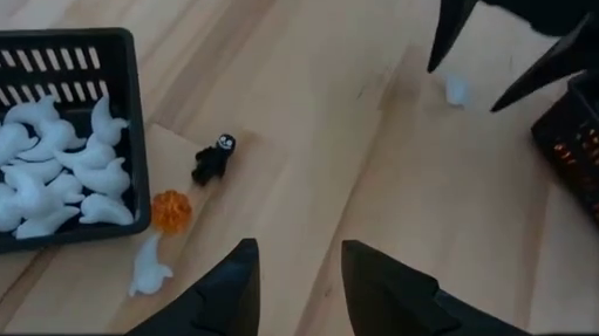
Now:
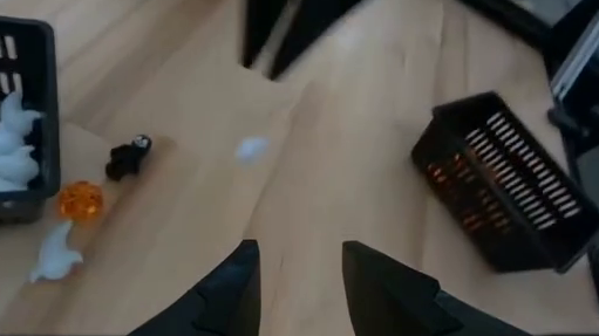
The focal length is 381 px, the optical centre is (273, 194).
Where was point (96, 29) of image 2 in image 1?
[174, 13]
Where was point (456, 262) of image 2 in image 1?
[582, 264]
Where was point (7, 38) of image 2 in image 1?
[90, 49]
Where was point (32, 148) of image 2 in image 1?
[122, 159]
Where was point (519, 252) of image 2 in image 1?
out of view
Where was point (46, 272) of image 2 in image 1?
[140, 286]
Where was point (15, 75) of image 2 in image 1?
[101, 82]
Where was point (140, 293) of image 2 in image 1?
hidden
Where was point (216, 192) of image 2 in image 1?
[303, 192]
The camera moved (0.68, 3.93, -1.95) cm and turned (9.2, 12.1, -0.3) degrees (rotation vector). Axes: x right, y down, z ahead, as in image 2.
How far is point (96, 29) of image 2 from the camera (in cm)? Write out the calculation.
Same point in image 1: (174, 13)
Lens distortion: small
Without the rotation = (174, 13) rotated by (-9.2, -12.1, 0.3) degrees = (92, 72)
Disparity in y = 72 - 29 = 43 px
Pixels from centre = 72 - 194 = -122 px
Depth = (focal length × move down - pixels from centre × move ahead) / disparity = (381 × 3.93 - (-122) × (-1.95)) / 43 = (1497.33 - 237.9) / 43 = 1259.43 / 43 = 29.3 cm
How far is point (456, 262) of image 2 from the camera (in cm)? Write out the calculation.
Same point in image 1: (582, 264)
Lens distortion: small
Without the rotation = (582, 264) rotated by (-9.2, -12.1, 0.3) degrees = (475, 317)
Disparity in y = 317 - 262 = 55 px
Pixels from centre = 317 - 194 = 123 px
Depth = (focal length × move down - pixels from centre × move ahead) / disparity = (381 × 3.93 - 123 × (-1.95)) / 55 = (1497.33 - (-239.85)) / 55 = 1737.18 / 55 = 31.6 cm
